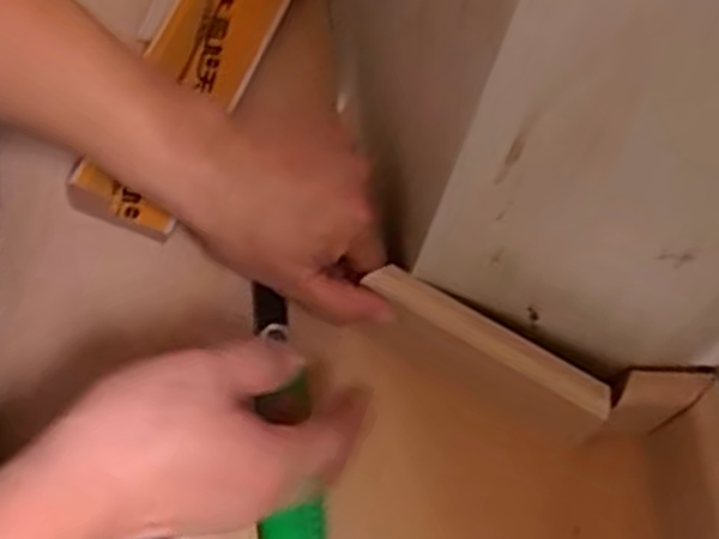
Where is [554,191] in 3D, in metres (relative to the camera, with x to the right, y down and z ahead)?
(0.078, -0.033, 0.392)

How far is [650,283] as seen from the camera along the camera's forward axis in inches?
16.71

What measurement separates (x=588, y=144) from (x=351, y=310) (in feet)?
0.602

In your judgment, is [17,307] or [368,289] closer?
[368,289]

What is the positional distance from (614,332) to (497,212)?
0.344 feet

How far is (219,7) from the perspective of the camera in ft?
2.073

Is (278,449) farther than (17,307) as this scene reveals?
No

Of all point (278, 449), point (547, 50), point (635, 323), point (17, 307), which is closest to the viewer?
point (547, 50)

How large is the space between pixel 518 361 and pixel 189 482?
203 mm

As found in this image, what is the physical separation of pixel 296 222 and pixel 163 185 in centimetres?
7.1

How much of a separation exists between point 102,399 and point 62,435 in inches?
0.81

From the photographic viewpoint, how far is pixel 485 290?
19.44 inches

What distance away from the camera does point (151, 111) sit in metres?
0.456

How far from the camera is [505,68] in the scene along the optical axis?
351 millimetres

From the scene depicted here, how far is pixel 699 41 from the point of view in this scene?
12.10 inches

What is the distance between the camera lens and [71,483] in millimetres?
353

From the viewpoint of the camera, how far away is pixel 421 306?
51.0cm

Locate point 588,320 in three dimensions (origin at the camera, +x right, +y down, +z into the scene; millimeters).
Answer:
(112, 25, 483)

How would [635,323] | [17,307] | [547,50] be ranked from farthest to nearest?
[17,307] → [635,323] → [547,50]

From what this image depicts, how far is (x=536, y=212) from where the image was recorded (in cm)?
41.1

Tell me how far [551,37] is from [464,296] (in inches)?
7.81

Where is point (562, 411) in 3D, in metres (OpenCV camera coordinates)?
(0.115, 0.081, 0.562)

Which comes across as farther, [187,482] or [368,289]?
[368,289]
